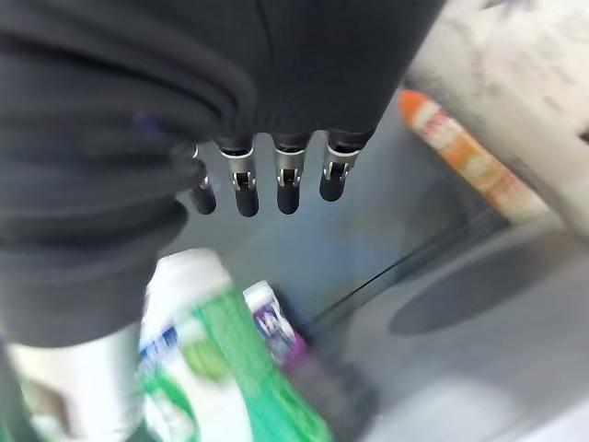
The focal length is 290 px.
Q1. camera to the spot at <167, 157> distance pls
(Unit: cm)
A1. The camera is 6.3 cm from the spot at <167, 157>.

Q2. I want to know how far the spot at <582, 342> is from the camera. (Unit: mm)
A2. It's 109 mm away.

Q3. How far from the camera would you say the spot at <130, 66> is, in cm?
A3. Maybe 4.7 cm.

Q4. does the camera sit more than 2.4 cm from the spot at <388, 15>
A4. Yes

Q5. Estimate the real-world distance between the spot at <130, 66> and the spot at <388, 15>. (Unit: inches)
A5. Just about 1.7 in.

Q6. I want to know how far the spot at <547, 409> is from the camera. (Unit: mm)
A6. I'd estimate 96 mm.

